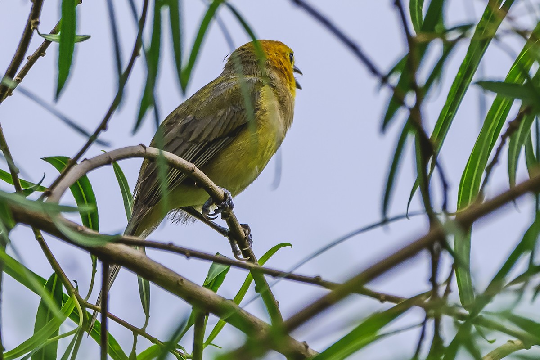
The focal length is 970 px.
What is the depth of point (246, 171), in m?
0.577
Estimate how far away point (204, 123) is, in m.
0.590
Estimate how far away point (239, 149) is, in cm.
57.4
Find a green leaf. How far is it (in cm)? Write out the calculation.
Location: (244, 291)
Edges: (204, 346), (283, 242)
Size in pixels = sqrt((283 - 204)**2 + (346 - 242)**2) = 131 px
Physical size ~ 5.4 cm
Depth = focal length * physical size / size in pixels = 970 * 5.4 / 131 = 40.0 cm
